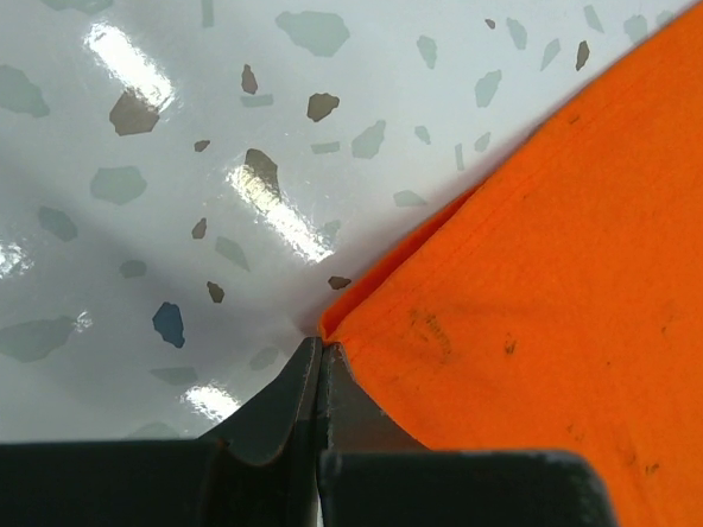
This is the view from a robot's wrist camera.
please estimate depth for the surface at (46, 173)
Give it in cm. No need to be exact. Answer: 13
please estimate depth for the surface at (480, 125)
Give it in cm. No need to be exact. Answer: 19
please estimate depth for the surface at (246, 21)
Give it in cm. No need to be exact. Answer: 14
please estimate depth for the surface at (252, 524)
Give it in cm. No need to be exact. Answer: 5
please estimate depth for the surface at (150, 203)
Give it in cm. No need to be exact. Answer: 14
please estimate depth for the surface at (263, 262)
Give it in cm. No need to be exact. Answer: 16
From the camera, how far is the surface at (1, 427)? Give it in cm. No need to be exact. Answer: 13
